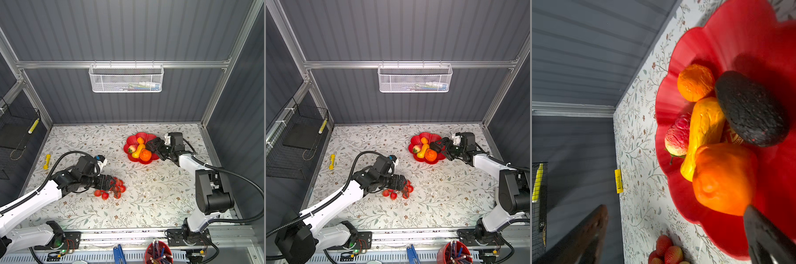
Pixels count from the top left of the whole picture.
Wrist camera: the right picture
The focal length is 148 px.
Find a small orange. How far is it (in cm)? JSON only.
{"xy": [696, 82], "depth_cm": 20.3}
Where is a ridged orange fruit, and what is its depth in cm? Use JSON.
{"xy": [724, 180], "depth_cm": 13.7}
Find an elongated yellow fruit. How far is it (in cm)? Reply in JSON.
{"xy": [703, 127], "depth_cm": 19.0}
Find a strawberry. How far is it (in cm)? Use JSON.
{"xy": [678, 134], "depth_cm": 22.2}
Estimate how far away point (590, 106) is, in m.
0.765
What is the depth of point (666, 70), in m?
0.343
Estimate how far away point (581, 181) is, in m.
0.696
